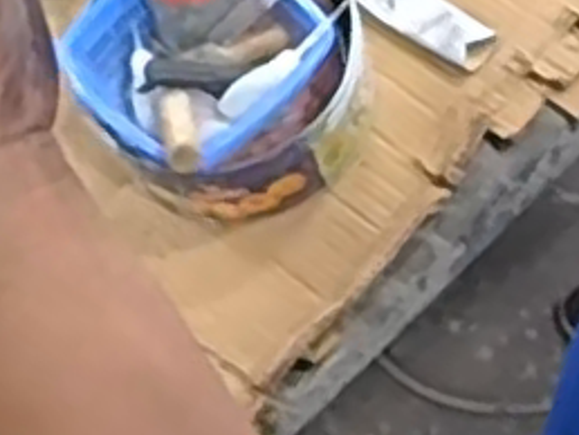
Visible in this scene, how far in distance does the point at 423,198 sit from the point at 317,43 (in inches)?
4.97

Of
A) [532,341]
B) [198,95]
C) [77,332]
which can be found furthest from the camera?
[532,341]

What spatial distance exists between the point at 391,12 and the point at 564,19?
12.2 cm

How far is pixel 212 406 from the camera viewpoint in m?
0.33

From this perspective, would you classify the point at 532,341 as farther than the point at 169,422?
Yes

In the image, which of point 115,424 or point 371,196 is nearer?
point 115,424

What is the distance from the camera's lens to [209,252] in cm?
85.5

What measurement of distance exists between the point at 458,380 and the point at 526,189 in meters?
0.63

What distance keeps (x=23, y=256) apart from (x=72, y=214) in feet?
0.07

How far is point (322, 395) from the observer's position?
0.83 m

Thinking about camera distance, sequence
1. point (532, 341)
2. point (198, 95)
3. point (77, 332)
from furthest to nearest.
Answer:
point (532, 341) → point (198, 95) → point (77, 332)

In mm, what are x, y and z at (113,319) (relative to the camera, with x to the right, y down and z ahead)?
(-43, 25, 312)

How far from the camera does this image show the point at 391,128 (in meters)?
0.86

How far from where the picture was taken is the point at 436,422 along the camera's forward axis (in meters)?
1.45

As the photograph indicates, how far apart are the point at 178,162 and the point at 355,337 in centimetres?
17.4

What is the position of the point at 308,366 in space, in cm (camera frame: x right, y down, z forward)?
(1.3, 9.8, 82.2)

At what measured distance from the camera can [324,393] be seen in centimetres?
83.3

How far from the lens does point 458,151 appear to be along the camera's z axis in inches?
33.36

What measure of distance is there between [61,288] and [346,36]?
0.54 m

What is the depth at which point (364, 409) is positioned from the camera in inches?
57.36

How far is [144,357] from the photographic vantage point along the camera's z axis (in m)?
0.32

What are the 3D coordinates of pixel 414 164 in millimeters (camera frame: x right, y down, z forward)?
(85, -36, 852)

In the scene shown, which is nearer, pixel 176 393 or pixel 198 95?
pixel 176 393
